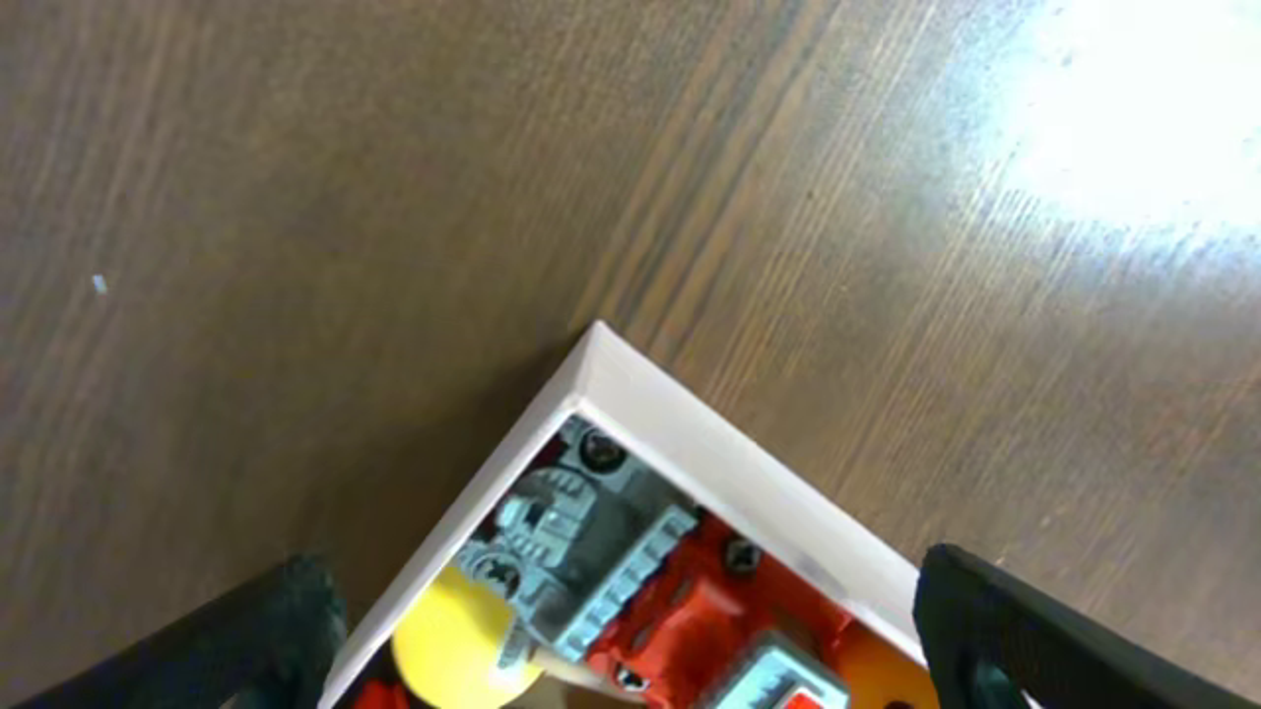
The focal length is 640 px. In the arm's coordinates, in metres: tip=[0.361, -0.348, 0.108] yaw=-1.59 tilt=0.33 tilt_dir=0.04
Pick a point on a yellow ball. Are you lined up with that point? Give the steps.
Yellow ball: pixel (454, 631)
Spot straight below the gripper: (633, 470)
Gap right in the picture ≈ -0.054 m
Gap up in the picture ≈ -0.063 m
Picture right, in the arm's axes = (cos(yaw), sin(yaw)) = (cos(-1.59), sin(-1.59)) = (-0.019, -1.000)
Picture up, in the arm's axes = (-sin(yaw), cos(yaw)) = (1.000, -0.019)
Move = gap right × picture right + gap up × picture up = -0.054 × (-0.019, -1.000) + (-0.063) × (1.000, -0.019) = (-0.062, 0.055) m
Goal = tip + move = (0.361, -0.348) + (-0.062, 0.055) = (0.299, -0.293) m
Distance to move = √((-0.062)² + 0.055²) = 0.083 m
Lined up (within 0.02 m)? 0.083 ≥ 0.02, so no
